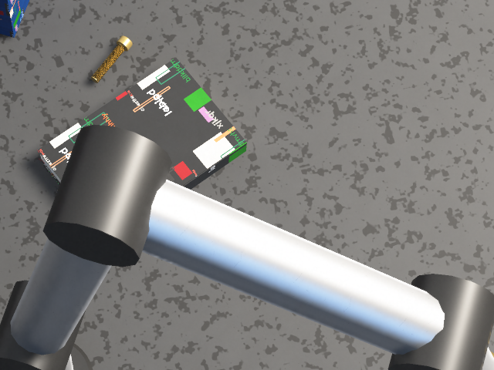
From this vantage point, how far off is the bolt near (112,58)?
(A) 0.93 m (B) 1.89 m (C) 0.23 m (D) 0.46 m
B
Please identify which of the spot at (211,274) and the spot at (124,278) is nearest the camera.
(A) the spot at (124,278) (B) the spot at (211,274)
B
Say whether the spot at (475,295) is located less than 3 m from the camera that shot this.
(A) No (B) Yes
B
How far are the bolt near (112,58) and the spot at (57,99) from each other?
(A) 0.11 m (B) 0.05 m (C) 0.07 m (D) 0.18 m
C
